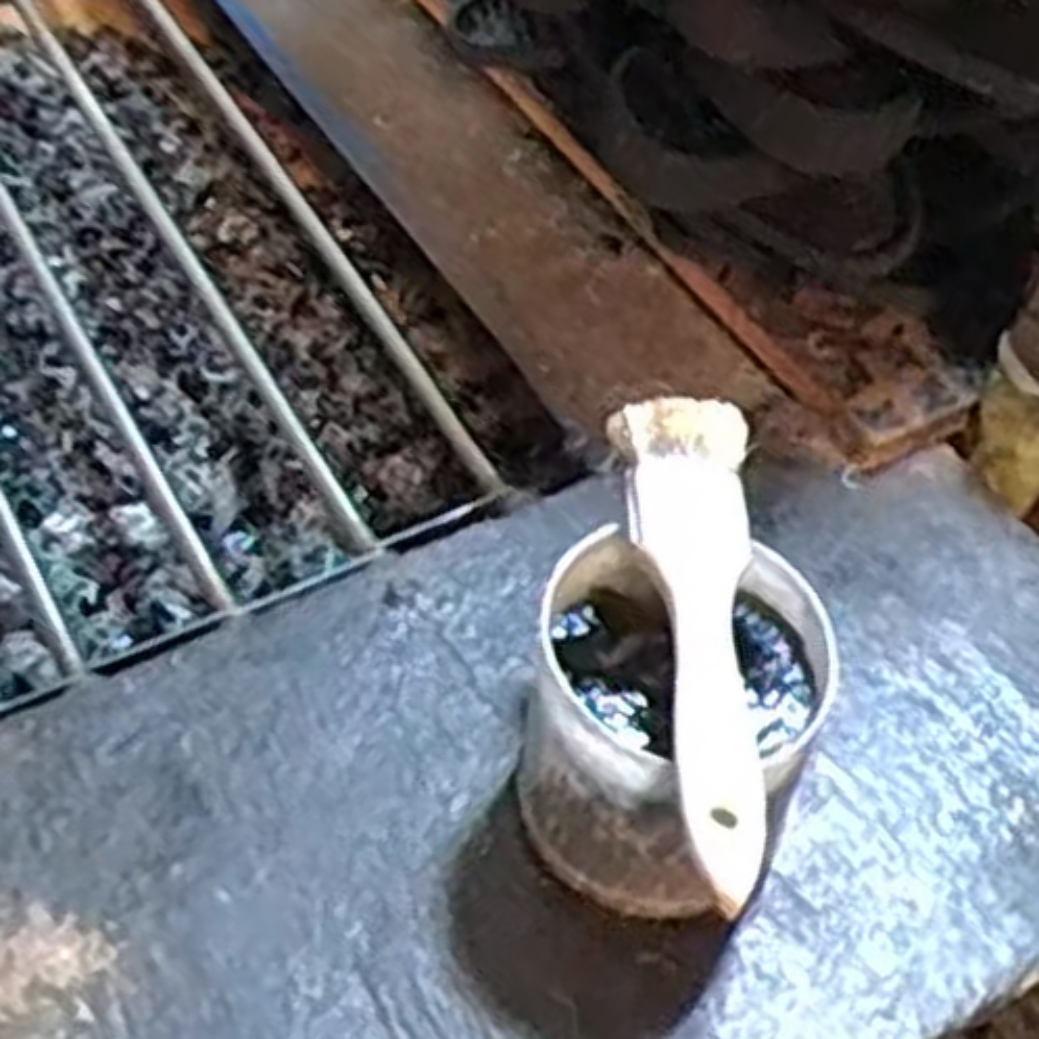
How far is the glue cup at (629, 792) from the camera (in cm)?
47.4
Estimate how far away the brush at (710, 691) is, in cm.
42.9
